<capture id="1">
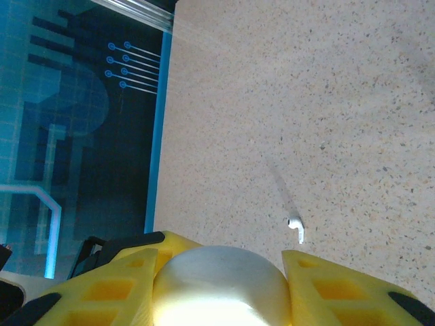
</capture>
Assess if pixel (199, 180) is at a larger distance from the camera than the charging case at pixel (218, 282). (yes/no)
Yes.
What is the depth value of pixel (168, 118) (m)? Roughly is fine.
0.66
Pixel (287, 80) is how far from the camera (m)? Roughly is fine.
0.36
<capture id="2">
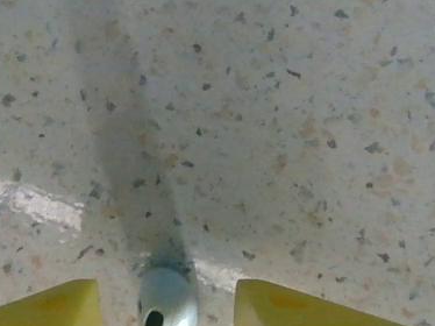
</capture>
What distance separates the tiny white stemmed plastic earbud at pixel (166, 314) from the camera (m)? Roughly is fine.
0.10
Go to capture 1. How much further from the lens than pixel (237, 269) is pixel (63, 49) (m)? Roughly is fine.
0.55
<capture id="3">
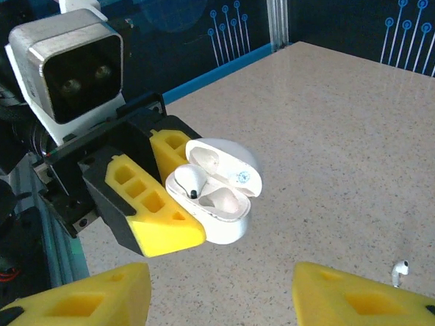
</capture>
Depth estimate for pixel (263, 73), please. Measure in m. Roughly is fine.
0.72
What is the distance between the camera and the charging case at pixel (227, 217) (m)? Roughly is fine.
0.13
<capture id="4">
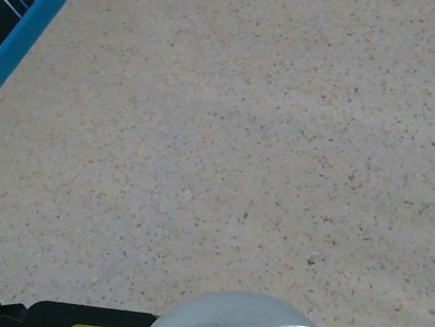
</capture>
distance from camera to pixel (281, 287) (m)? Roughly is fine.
0.30
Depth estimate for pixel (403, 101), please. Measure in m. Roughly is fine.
0.35
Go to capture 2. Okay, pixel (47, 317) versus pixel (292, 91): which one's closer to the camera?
pixel (47, 317)
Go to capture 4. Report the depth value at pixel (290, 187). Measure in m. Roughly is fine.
0.34
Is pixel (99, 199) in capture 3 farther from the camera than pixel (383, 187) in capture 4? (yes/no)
No.
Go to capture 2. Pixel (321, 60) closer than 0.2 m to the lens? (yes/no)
Yes.
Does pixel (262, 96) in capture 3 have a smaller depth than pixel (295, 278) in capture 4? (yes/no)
No.
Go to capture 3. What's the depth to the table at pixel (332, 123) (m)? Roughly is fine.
0.52
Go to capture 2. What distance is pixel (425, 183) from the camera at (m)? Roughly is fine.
0.11
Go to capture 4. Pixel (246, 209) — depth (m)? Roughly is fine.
0.34
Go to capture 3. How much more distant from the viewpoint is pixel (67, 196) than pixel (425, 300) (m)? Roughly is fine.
0.11
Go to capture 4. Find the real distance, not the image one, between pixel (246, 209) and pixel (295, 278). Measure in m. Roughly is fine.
0.07
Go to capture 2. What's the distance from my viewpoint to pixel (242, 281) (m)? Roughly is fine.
0.09
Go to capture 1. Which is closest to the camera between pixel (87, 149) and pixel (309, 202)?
pixel (309, 202)
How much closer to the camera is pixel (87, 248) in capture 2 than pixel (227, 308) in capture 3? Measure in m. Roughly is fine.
0.21
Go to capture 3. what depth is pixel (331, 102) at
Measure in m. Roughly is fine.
0.57
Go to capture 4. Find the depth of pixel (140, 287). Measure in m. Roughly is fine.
0.34
